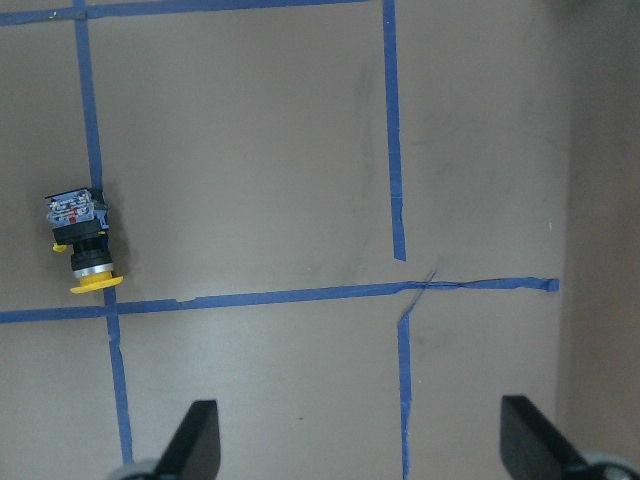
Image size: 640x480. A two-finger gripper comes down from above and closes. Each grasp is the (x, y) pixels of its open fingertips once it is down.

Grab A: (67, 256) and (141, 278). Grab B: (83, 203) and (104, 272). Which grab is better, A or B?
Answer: A

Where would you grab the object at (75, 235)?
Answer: [[76, 184], [111, 290]]

